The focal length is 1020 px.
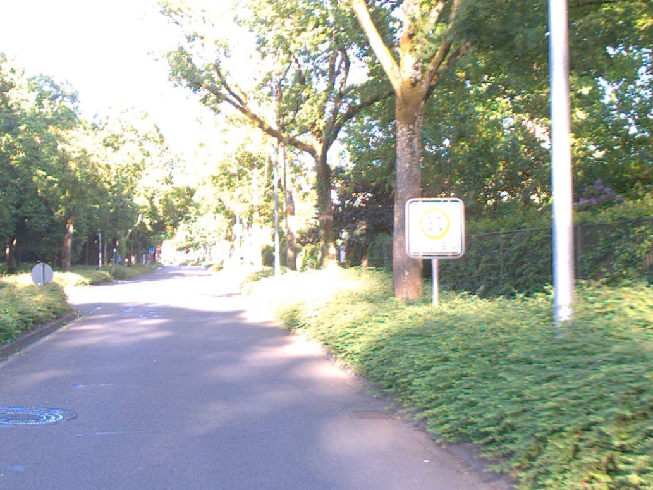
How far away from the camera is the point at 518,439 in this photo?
671 centimetres

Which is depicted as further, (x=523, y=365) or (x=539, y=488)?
(x=523, y=365)

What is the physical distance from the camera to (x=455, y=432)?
8.16 meters

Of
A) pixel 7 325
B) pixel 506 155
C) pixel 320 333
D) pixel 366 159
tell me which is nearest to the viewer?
pixel 7 325

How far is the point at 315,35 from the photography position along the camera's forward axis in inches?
961

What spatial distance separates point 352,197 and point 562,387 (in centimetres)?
4105

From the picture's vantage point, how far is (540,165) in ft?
109

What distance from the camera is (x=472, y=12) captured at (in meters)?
14.5

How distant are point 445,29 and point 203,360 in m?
6.15

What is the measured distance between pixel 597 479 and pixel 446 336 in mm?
3327

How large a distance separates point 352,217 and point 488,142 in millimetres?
13414

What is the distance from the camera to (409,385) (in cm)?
1001

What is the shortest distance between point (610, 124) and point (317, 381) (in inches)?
863

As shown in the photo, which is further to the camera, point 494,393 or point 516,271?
point 516,271

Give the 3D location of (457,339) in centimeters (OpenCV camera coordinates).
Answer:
(113, 77, 886)

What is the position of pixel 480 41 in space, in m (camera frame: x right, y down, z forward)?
(2.24, -2.84, 15.10)

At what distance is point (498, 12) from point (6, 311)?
31.7 ft

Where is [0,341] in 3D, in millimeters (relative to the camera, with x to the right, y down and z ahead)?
(-5066, 1434, 15578)

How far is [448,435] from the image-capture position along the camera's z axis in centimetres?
839

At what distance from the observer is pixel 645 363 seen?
605cm

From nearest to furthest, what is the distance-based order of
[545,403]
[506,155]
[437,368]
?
1. [545,403]
2. [437,368]
3. [506,155]

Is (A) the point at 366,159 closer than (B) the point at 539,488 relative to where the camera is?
No

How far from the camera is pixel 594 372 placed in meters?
6.47
